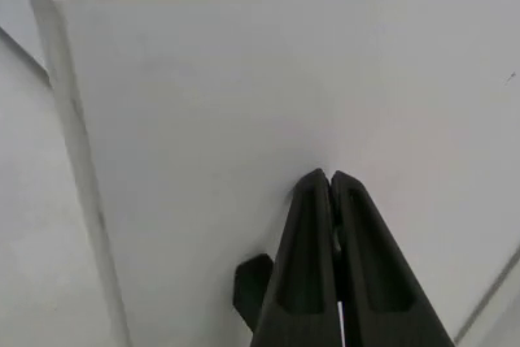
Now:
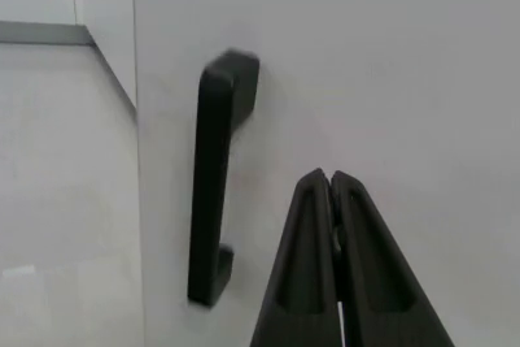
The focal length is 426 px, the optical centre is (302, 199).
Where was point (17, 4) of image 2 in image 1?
out of view
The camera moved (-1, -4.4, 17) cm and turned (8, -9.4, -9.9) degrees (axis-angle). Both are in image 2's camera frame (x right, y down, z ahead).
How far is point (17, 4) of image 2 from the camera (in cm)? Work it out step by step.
Same point in image 1: out of view, so can't triangulate
Depth: about 128.0 cm
